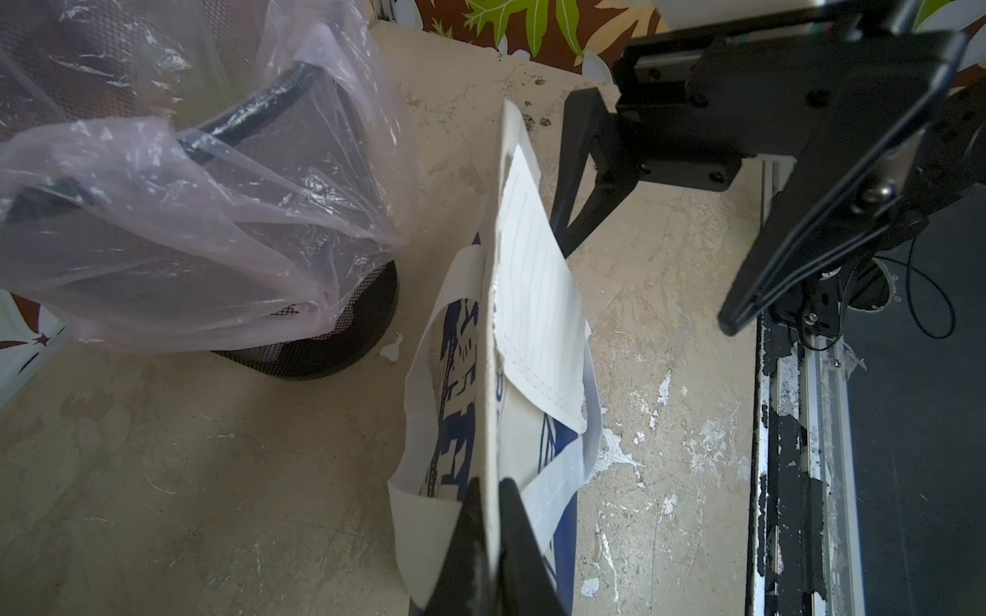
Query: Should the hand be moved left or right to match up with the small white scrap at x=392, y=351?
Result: Left.
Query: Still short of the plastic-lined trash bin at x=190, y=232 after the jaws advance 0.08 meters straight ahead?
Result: No.
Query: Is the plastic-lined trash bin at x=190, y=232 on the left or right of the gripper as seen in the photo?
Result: Left.
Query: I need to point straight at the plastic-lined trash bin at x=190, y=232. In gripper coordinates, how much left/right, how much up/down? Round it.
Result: 11 centimeters left and 5 centimeters up.
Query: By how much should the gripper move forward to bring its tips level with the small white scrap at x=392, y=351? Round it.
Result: 25 centimeters.
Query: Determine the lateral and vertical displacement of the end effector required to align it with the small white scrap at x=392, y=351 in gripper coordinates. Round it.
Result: 11 centimeters left and 12 centimeters down.
